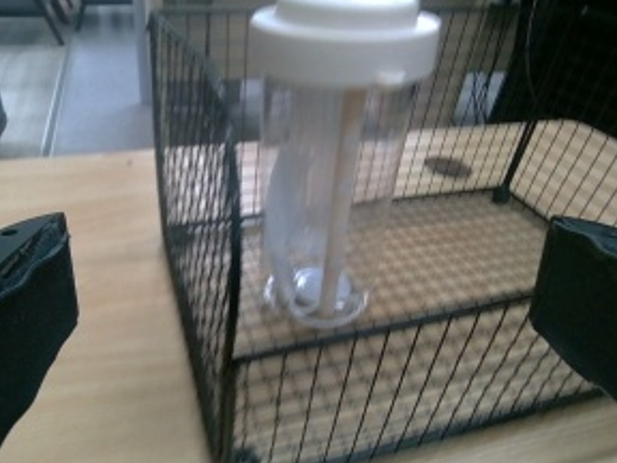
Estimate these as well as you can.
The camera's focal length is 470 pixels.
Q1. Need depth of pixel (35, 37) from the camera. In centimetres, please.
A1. 271.4

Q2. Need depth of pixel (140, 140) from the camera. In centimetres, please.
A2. 177.1

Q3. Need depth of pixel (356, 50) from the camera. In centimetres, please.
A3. 18.4

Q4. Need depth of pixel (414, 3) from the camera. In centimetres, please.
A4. 19.9

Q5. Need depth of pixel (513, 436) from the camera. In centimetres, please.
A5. 25.7

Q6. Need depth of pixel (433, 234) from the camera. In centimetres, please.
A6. 39.5

